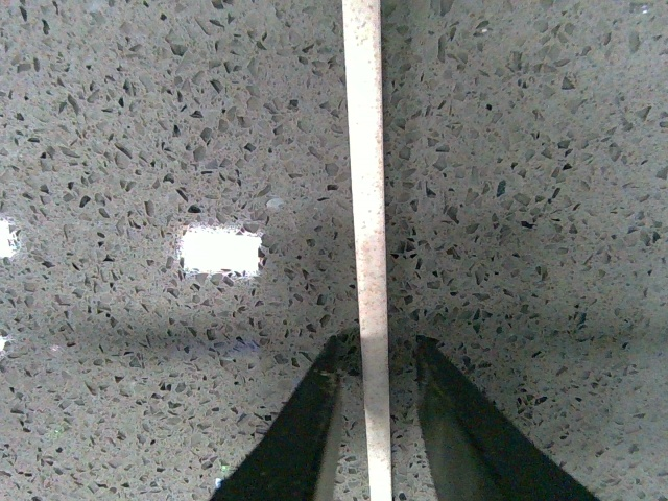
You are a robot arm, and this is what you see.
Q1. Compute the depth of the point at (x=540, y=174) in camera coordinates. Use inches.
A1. 3.5 inches from the camera.

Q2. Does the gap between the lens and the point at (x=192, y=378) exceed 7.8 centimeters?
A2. yes

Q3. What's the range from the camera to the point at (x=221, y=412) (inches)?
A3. Approximately 4.3 inches.

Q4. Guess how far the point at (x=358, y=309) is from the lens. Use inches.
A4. Looks like 3.9 inches.

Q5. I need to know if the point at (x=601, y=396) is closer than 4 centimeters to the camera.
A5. no

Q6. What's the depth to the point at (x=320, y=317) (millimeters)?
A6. I'd estimate 99 millimeters.

